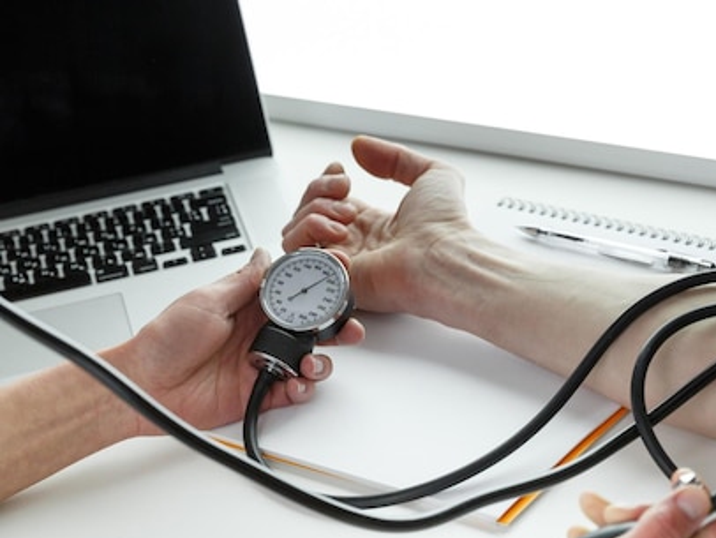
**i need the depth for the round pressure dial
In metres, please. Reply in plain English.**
Close to 1.38 m.

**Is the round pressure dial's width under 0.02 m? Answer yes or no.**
no

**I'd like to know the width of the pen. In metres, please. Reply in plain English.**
Around 0.01 m, I'd say.

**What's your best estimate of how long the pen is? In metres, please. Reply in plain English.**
0.13 m.

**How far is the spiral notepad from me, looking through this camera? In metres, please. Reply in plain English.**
I'd estimate 1.49 m.

